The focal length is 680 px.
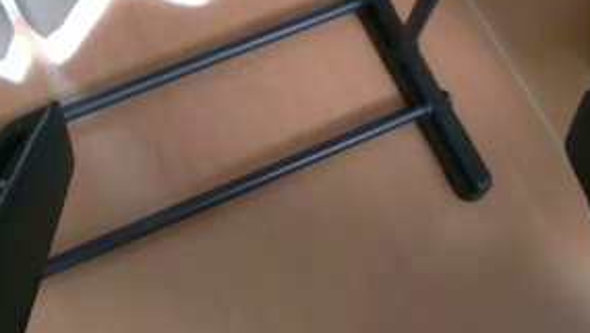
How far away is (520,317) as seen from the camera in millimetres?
789

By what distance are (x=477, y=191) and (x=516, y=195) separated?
62 millimetres

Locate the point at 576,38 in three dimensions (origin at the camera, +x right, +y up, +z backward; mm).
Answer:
(379, 174, -915)

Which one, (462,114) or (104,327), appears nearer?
(104,327)

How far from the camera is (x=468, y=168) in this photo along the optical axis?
0.808 m

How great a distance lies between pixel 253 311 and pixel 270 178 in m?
0.155

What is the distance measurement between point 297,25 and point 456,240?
33.4 cm

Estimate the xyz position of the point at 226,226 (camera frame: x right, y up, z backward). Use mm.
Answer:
(-81, -70, -793)

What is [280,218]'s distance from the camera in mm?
803

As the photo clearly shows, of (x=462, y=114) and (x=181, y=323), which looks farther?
(x=462, y=114)

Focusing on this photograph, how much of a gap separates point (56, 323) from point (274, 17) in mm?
466

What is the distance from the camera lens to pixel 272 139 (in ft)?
2.733

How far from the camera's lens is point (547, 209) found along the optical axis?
83.3cm

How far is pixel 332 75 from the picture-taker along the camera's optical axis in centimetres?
86.6

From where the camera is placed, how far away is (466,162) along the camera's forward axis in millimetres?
809

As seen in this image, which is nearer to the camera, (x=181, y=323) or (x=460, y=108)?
(x=181, y=323)

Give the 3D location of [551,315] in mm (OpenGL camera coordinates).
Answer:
(296, -172, -793)

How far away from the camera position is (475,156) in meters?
0.815

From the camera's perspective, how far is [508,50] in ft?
2.953

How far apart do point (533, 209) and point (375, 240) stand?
0.655 ft

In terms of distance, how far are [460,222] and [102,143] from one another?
443 millimetres
